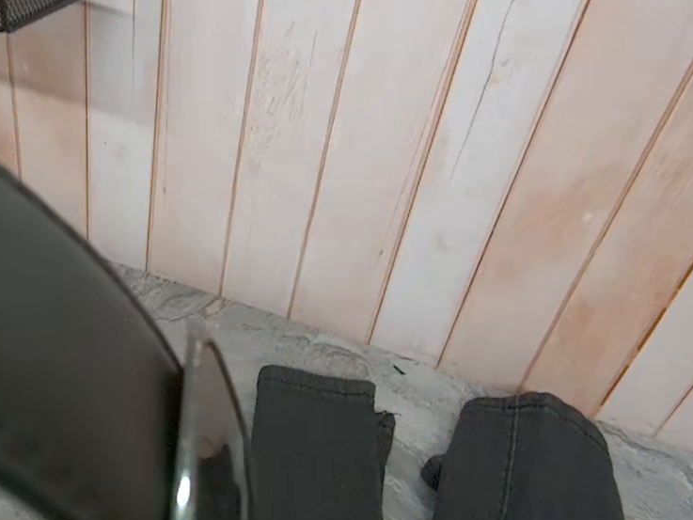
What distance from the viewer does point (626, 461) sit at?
1.807 ft

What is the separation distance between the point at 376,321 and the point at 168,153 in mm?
233

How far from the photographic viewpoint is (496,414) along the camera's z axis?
510 millimetres

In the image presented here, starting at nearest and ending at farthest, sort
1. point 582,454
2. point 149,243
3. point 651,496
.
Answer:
point 582,454 → point 651,496 → point 149,243

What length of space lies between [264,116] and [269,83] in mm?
25

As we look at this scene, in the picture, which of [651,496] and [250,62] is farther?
[651,496]

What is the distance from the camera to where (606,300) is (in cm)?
53.1

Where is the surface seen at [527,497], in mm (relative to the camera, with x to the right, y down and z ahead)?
(122, 157, 457)

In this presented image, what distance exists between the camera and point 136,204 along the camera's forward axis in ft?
1.888

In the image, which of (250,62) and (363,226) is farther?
(363,226)

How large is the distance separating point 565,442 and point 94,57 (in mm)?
470

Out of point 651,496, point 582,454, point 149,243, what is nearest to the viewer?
point 582,454

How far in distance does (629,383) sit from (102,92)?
1.628 ft

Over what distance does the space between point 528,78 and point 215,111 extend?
0.235 meters

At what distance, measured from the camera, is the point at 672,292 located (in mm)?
518

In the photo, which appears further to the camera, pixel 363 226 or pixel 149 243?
pixel 149 243

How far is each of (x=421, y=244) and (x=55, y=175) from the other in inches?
13.66

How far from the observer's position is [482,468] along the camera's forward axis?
46.9 centimetres

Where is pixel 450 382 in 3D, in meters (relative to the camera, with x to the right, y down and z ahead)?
(0.088, 0.104, 0.581)

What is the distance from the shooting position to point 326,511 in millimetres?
432

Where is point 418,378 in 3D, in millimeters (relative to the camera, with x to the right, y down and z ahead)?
(59, 100, 575)

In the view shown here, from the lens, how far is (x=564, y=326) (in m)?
0.548

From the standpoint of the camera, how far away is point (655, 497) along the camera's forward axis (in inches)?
20.85
